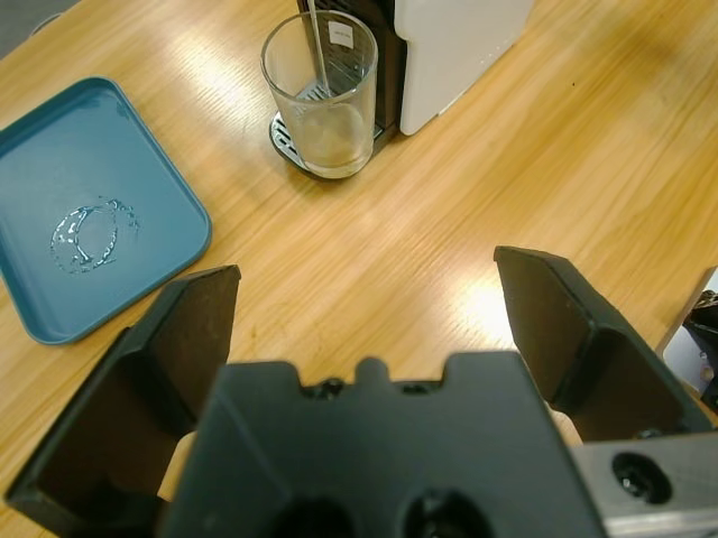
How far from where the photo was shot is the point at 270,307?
0.27 metres

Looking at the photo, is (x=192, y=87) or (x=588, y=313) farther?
(x=192, y=87)

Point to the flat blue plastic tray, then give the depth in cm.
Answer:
(84, 206), 29.7 cm

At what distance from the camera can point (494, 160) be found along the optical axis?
1.004ft

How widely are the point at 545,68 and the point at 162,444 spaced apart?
429 mm

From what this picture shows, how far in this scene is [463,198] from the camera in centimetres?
29.7

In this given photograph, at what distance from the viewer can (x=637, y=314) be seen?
26.9 centimetres

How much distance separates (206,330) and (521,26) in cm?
39.9

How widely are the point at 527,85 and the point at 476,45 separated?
0.09 meters

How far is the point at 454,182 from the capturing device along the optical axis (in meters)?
0.30

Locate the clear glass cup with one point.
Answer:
(322, 92)

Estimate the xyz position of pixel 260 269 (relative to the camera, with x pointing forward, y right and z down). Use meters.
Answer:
(0.281, -0.089, -0.018)

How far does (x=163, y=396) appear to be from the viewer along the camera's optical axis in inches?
3.04

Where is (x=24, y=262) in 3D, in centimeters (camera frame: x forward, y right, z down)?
(28.4, -29.9, -2.4)

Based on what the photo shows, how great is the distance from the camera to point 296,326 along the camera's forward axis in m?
0.27

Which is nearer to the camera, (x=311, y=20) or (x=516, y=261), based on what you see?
(x=516, y=261)

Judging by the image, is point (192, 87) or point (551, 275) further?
point (192, 87)

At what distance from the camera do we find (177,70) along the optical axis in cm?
33.7

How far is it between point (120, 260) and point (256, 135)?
0.539ft
